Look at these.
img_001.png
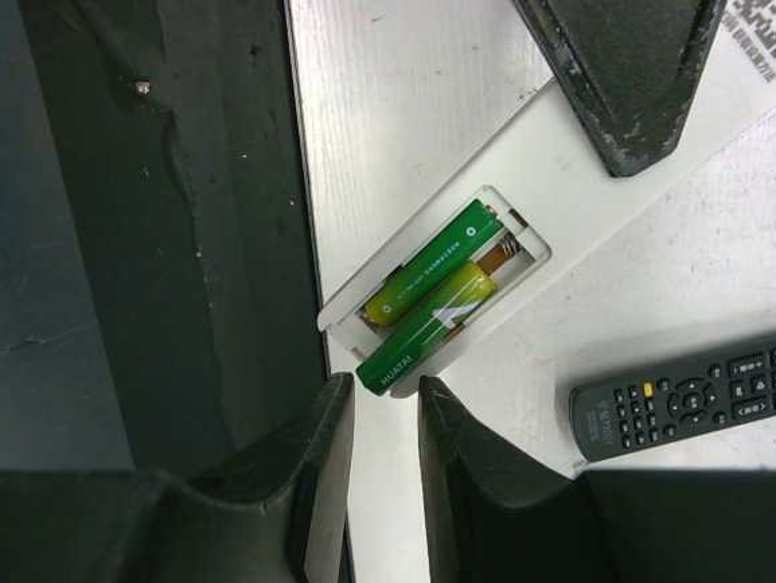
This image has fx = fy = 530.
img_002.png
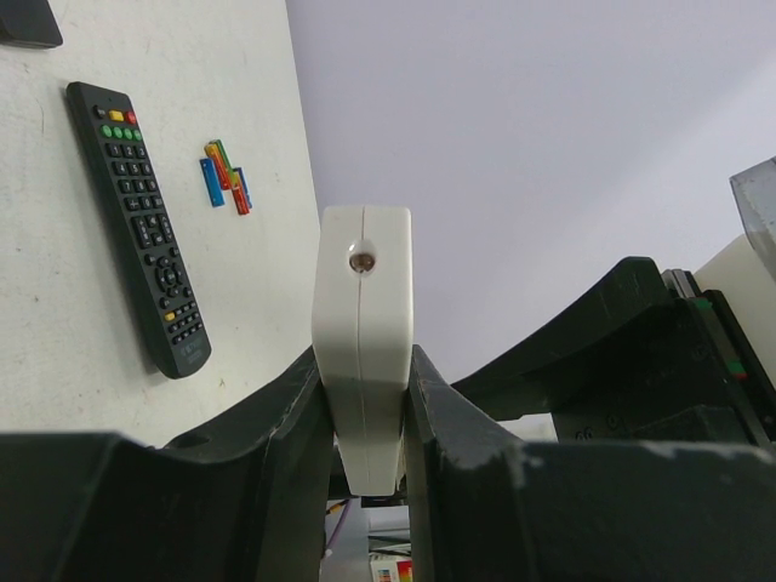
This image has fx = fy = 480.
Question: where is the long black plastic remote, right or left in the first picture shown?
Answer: Right

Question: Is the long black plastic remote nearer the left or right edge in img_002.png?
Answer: Left

